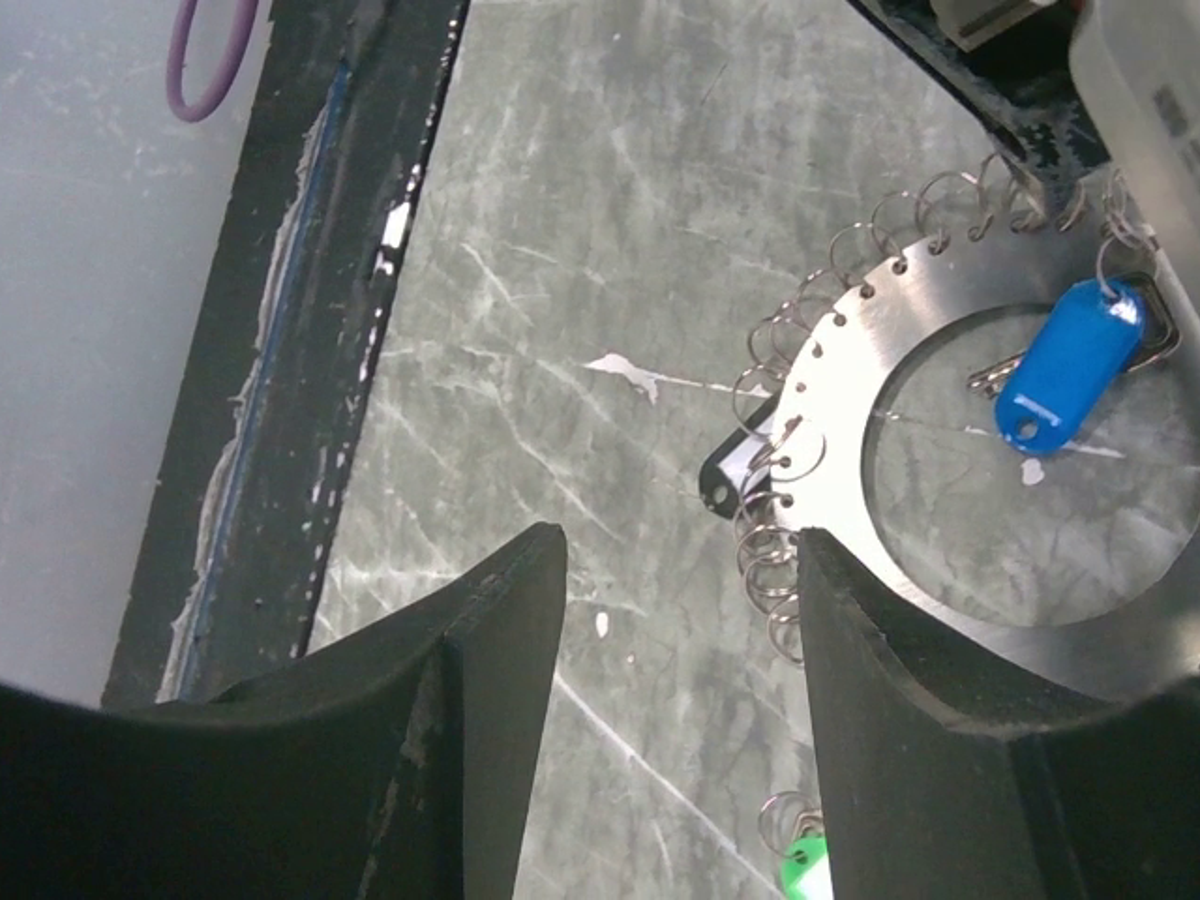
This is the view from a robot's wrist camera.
Were the photo printed and hung upside down on a wall, which of the green key seen at (805,863) or the blue key tag seen at (1086,342) would be seen nearer the ceiling? Answer: the green key
To help a person at the camera spot the green key seen at (805,863), should I tell them it's left or right of the blue key tag seen at (1086,342)? Answer: left
If the image were rotated 180 degrees in its own plane, which side of the blue key tag seen at (1086,342) would the green key seen at (805,863) be on, left or right? Answer: right
